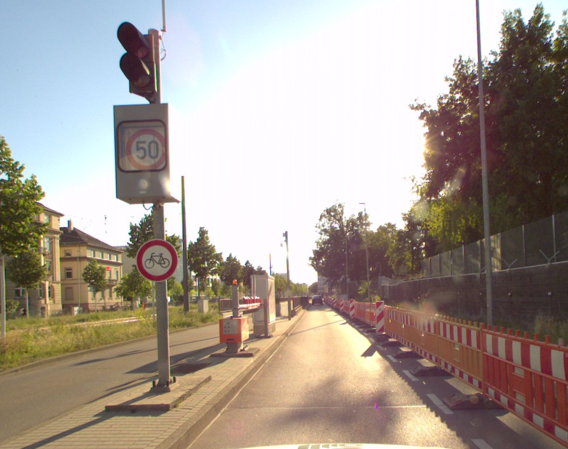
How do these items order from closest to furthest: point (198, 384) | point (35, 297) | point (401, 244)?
1. point (198, 384)
2. point (35, 297)
3. point (401, 244)

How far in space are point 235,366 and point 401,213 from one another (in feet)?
216

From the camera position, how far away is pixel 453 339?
20.4 ft

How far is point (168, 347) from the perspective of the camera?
12659 millimetres

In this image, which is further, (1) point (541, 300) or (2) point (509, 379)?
(1) point (541, 300)

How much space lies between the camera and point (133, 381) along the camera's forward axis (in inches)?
291

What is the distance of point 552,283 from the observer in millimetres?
10452

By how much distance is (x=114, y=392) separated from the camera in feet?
19.6

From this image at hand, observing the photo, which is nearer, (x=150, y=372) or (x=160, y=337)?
(x=150, y=372)

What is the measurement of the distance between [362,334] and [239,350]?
6845 millimetres

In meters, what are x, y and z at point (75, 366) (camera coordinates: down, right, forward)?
(3.28, -4.80, 9.46)

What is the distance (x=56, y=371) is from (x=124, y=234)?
12.5 metres

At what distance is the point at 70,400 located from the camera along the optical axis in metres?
6.22

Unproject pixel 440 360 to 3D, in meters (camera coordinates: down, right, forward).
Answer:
(2.50, 2.97, 7.03)

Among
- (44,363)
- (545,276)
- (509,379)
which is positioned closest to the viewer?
(509,379)

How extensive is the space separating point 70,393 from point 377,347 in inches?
307

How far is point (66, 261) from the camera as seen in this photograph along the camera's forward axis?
3026 inches

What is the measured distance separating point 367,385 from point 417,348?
2964 millimetres

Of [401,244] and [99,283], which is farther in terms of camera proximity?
[401,244]

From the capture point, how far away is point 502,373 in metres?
4.40

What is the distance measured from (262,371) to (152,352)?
4866 mm

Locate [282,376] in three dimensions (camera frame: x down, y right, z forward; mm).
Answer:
(2860, -20, 7394)

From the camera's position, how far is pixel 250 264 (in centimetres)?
5151
